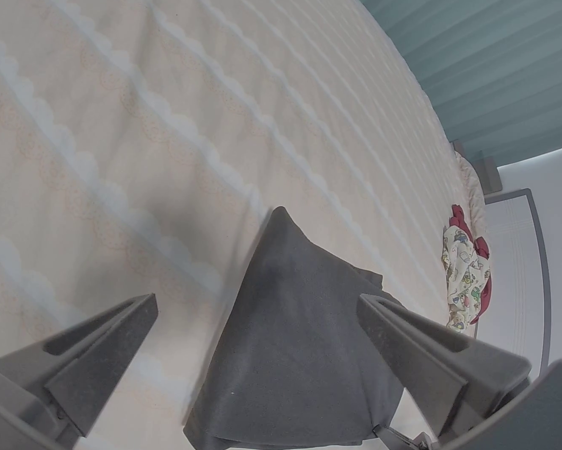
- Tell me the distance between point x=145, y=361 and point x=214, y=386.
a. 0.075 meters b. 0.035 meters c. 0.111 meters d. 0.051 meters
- d
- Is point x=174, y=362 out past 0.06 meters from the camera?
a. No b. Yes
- b
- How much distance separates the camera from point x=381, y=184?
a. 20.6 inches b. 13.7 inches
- b
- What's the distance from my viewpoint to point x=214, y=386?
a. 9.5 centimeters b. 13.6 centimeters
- b
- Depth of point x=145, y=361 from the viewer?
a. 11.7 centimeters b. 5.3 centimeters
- a
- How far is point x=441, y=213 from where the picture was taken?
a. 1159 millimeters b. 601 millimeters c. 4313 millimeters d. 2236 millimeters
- b
